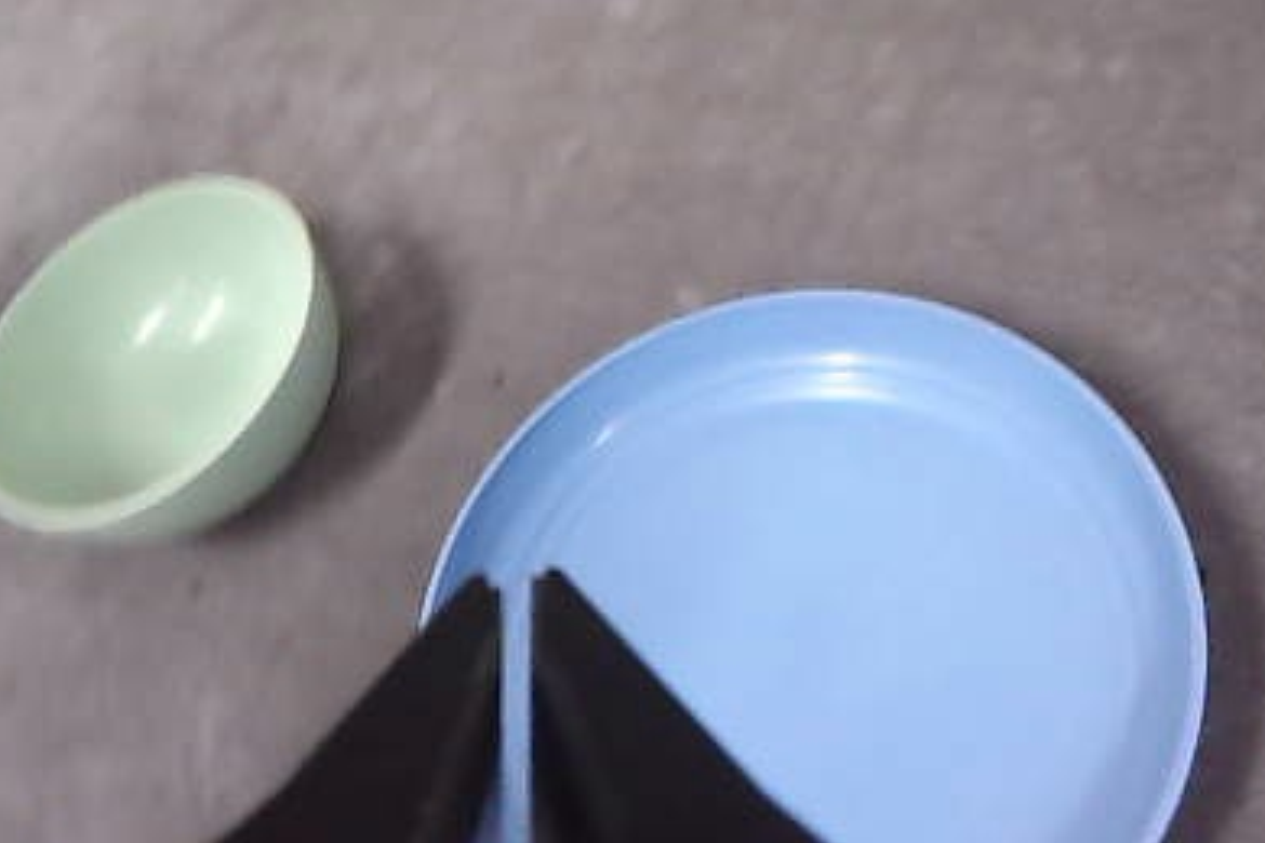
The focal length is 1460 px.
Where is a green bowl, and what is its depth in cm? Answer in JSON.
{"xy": [154, 371], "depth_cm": 54.9}
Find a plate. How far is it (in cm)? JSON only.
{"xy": [861, 520], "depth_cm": 39.5}
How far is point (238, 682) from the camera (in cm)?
45.2
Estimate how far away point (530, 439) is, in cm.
42.6
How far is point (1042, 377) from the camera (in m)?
0.376
